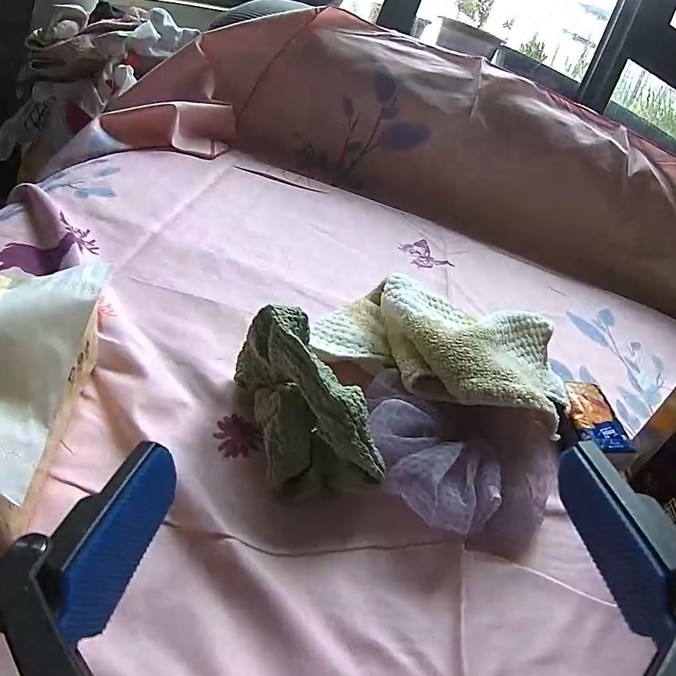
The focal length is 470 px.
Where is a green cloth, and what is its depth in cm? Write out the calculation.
Pixel: (313, 422)
Opposite edges: (272, 306), (334, 492)
Size in the image = sqrt((334 - 272)^2 + (492 - 306)^2) = 196 px
True size ≈ 9.6 cm
Depth = focal length * true size / size in the image = 470 * 9.6 / 196 = 23.0 cm
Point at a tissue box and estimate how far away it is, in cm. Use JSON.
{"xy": [3, 384], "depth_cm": 14.0}
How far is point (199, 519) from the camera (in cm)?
17.9
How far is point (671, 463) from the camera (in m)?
0.25
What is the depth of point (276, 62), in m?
0.53
